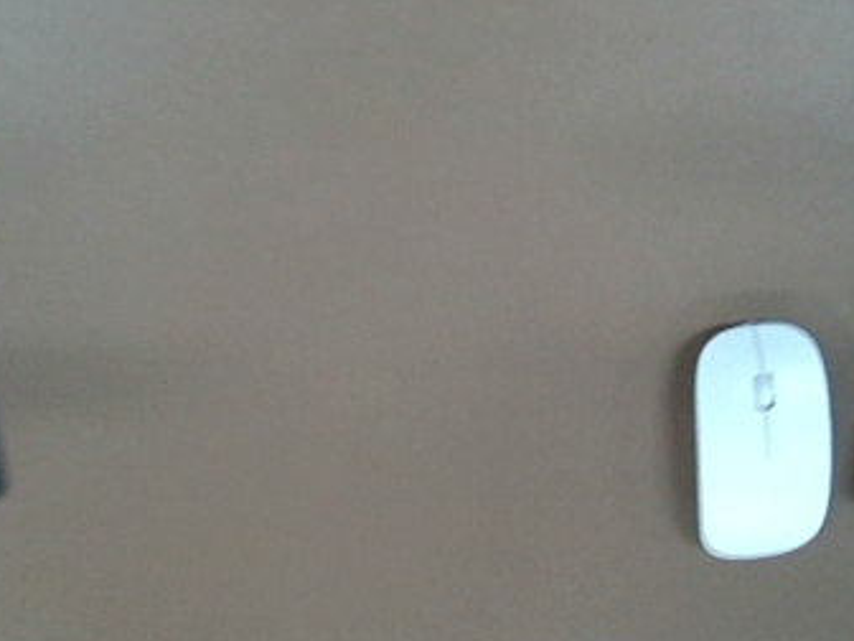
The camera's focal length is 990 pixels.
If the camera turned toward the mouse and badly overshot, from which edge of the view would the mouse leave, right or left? left
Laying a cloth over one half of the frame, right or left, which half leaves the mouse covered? right
